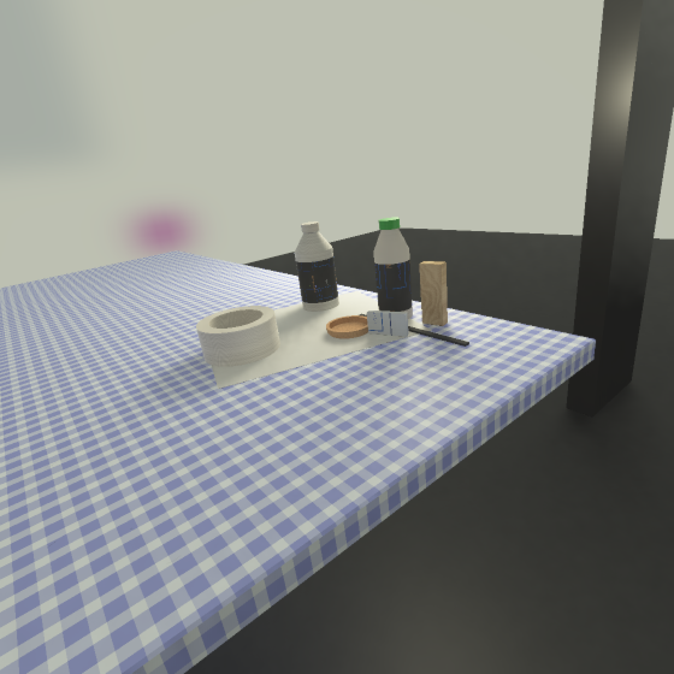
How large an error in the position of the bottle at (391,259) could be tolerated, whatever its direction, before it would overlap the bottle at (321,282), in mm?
about 98 millimetres
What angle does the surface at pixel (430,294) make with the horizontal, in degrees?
about 90 deg
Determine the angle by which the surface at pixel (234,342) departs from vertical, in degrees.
about 0 deg
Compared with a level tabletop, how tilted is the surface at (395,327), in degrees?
about 90 deg
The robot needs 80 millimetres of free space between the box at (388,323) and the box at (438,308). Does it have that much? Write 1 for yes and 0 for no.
0
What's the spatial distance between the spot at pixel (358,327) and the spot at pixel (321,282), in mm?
about 130 millimetres
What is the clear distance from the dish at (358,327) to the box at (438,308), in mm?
about 73 millimetres
